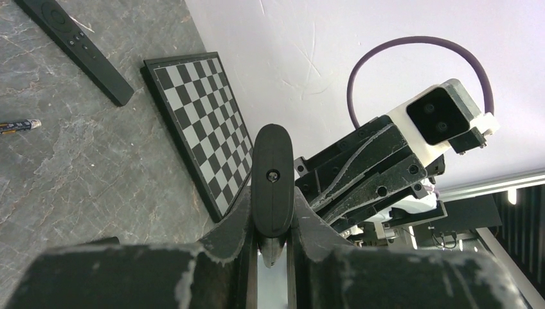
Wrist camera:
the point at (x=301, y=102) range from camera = 76cm.
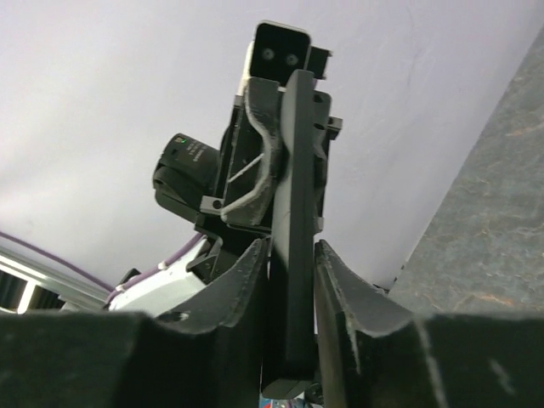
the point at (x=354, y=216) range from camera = 75cm.
